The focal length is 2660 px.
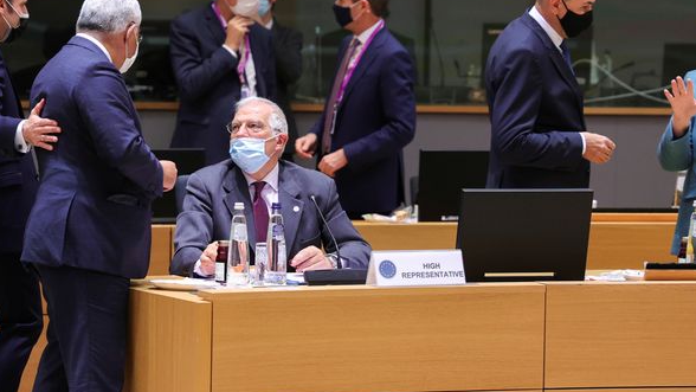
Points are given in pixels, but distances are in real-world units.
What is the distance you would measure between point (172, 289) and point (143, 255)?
299mm

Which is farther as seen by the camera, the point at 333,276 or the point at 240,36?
the point at 240,36

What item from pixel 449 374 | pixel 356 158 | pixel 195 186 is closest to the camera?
pixel 449 374

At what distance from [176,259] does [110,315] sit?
1.84ft

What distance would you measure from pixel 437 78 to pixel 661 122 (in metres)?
1.29

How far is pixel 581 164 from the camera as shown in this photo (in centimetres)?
905

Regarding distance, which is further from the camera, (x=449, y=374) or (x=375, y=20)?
(x=375, y=20)

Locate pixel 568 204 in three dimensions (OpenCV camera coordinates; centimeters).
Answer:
(58, 2, 698)

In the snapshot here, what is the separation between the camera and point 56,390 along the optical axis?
7571 mm

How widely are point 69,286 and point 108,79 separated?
1.87 feet

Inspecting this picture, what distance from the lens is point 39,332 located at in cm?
888

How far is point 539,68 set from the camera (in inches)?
346

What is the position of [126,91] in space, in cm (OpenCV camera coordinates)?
(-61, -29, 733)

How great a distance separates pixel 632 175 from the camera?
15.0 meters

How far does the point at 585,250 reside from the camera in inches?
281

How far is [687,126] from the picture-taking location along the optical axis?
8583 mm

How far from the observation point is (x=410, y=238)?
1034 cm

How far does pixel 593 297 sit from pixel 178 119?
6.30 meters

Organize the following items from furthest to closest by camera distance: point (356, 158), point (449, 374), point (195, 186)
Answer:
point (356, 158) → point (195, 186) → point (449, 374)

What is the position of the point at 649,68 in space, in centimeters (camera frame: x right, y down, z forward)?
(170, -72, 1505)

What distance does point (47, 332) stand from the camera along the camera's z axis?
25.5ft

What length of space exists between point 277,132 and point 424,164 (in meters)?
2.22

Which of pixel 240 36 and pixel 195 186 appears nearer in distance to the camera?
pixel 195 186
